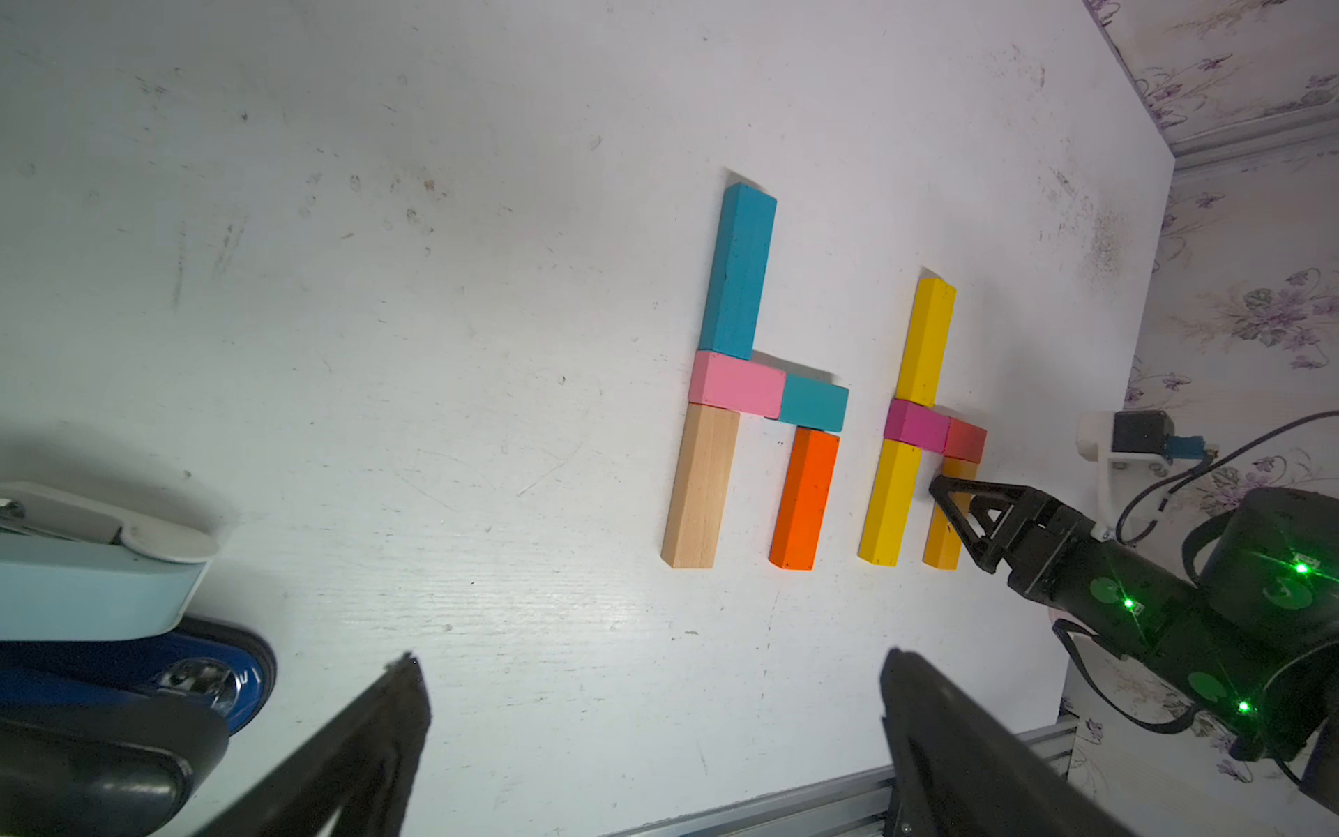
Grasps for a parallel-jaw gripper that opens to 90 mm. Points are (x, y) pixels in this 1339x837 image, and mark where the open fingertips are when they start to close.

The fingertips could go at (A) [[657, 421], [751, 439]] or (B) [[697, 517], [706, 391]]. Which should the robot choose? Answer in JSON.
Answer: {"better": "A", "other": "too_narrow"}

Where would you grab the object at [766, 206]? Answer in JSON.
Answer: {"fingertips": [[765, 455], [794, 340]]}

